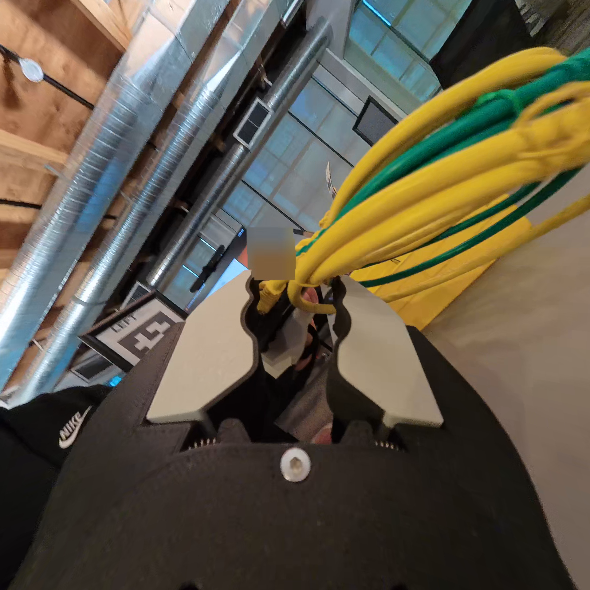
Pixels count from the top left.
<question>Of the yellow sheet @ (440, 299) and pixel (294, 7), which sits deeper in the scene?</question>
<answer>pixel (294, 7)</answer>
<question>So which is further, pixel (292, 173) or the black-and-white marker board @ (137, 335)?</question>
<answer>pixel (292, 173)</answer>
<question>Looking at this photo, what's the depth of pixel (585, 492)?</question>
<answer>approx. 0.5 ft</answer>
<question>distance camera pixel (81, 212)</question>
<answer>approx. 8.0 ft</answer>
